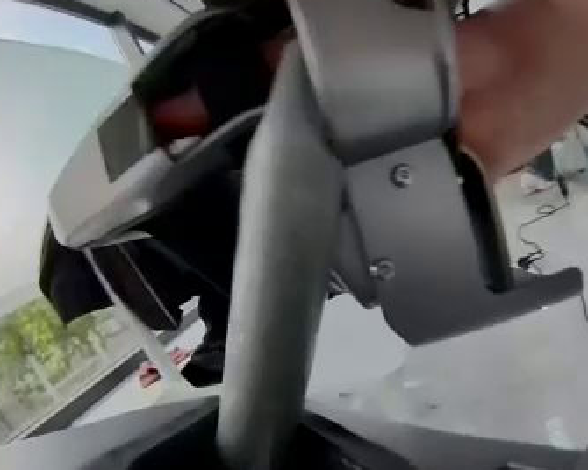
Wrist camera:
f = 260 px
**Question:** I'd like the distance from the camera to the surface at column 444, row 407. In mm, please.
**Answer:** 579 millimetres

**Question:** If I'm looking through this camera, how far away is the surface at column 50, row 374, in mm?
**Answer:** 525 millimetres

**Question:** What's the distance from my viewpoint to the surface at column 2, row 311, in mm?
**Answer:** 458 millimetres

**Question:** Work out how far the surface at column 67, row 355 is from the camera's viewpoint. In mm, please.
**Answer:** 621 millimetres

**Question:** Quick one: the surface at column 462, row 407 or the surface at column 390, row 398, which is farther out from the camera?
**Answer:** The surface at column 390, row 398

